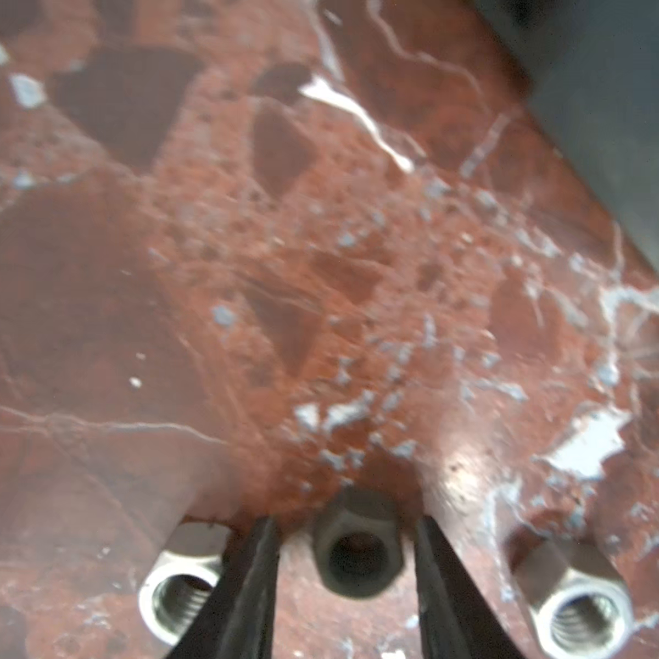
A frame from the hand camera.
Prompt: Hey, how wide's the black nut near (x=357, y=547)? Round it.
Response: I'd put it at 0.02 meters.

